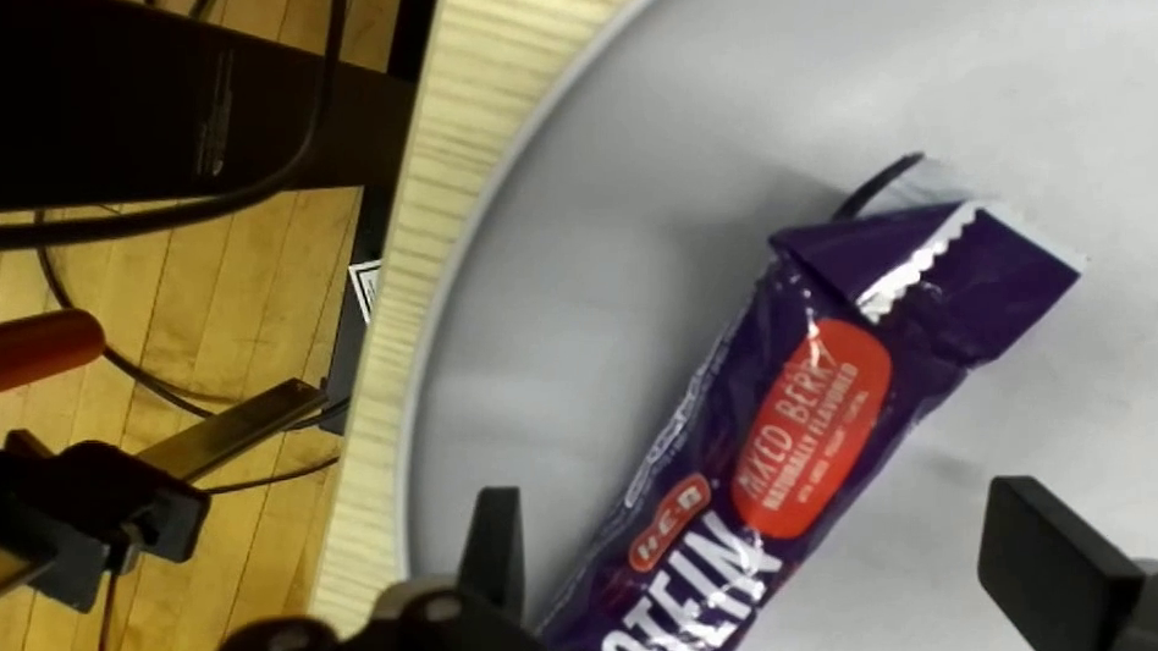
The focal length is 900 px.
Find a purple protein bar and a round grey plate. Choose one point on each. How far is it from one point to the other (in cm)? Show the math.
Purple protein bar: pixel (902, 292), depth ≈ 14.3 cm
Round grey plate: pixel (1146, 109), depth ≈ 15.8 cm
Difference in the image plane ≈ 5.9 cm
Depth difference = 15.8 − 14.3 = 1.5 cm
Distance = √(difference in the image plane² + depth difference²) = √(5.9² + 1.5²) = 6.1 cm
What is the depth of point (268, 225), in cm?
92.5
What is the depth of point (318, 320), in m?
0.95
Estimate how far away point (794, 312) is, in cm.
14.7
